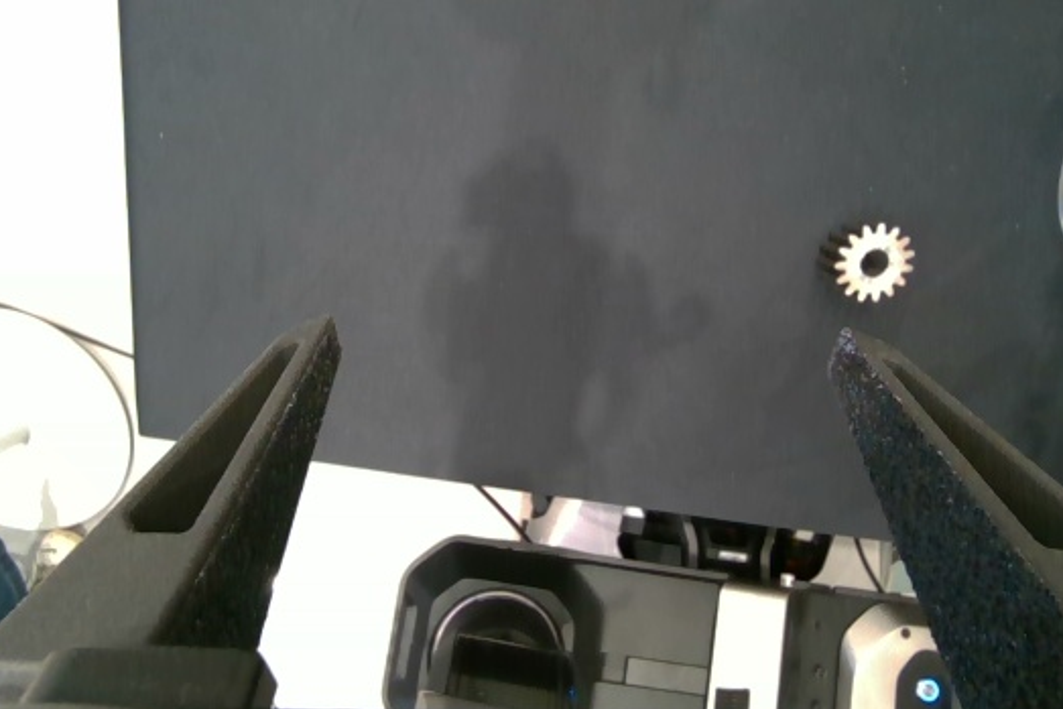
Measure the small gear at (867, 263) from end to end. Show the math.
Real size ≈ 3.8 cm
Endpoints: (839, 273), (908, 250)
Size in the image = √((908 − 839)² + (273 − 250)²) = 73 px
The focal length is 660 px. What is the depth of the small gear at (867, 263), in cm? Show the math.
Distance = focal length × real size ÷ size in the image = 660 × 3.8 ÷ 73 = 34.4 cm
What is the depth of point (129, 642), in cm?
6.4
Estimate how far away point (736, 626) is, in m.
0.481
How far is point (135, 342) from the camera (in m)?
0.397
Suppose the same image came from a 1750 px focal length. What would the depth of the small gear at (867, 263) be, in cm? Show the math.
Distance = focal length × real size ÷ size in the image = 1750 × 3.8 ÷ 73 = 91.1 cm
